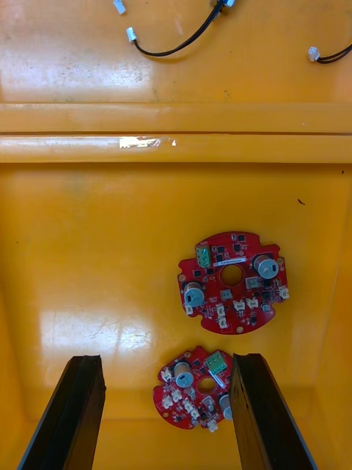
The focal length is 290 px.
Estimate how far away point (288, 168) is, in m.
0.227
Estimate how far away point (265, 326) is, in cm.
26.9
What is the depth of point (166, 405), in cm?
27.6
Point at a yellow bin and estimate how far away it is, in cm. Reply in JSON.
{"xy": [103, 172], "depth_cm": 22.7}
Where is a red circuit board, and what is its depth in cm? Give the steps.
Pixel: (257, 297)
Opposite edges: (180, 289), (286, 277)
Span in pixels = √((286 - 180)² + (289 - 277)²) = 107 px
True span ≈ 9.2 cm
Depth = focal length · true span / span in pixels = 290 · 9.2 / 107 = 24.9 cm
